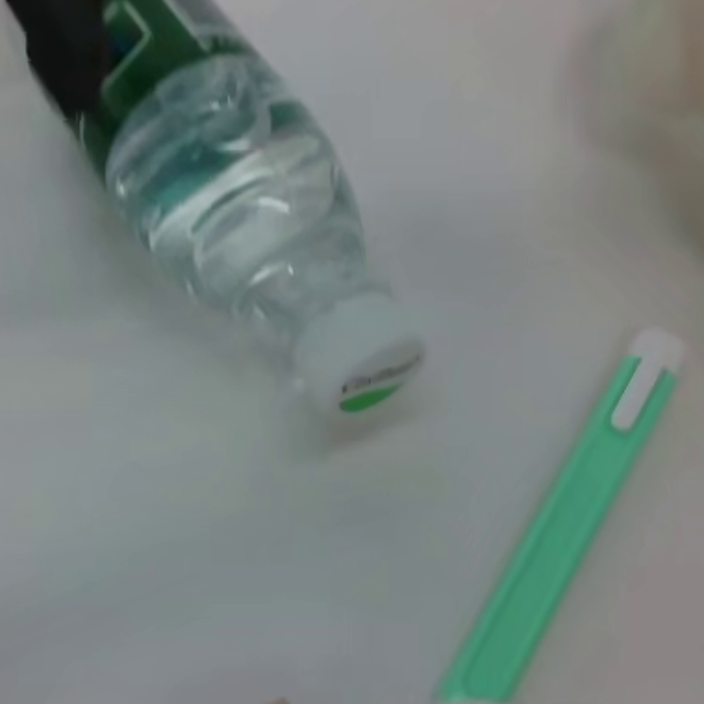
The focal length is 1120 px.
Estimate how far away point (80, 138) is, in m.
0.317
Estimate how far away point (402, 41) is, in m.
0.391
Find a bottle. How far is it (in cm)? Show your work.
Location: (230, 167)
Endpoints: (156, 260), (319, 126)
Size in pixels = sqrt((319 - 156)**2 + (260 - 126)**2) = 211 px
Actual size ~ 5.6 cm
Distance = focal length * actual size / size in pixels = 1120 * 5.6 / 211 = 29.7 cm
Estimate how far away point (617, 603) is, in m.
0.284
